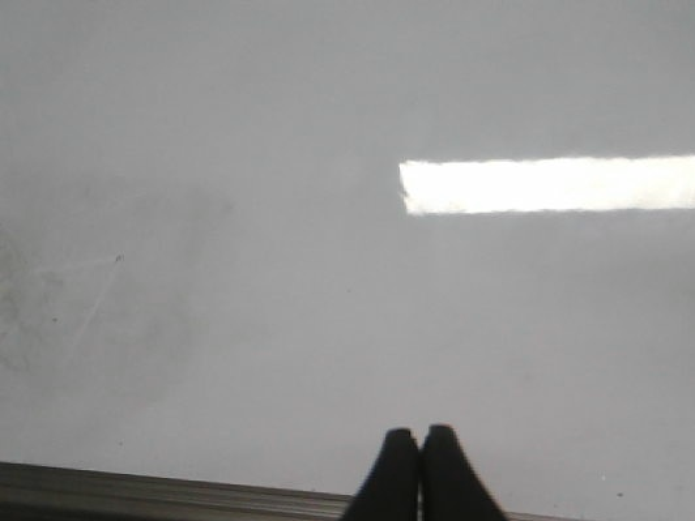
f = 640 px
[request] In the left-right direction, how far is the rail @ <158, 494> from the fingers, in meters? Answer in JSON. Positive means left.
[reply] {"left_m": 0.115}
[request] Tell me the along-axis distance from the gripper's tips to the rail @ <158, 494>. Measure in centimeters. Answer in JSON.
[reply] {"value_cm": 13.8}
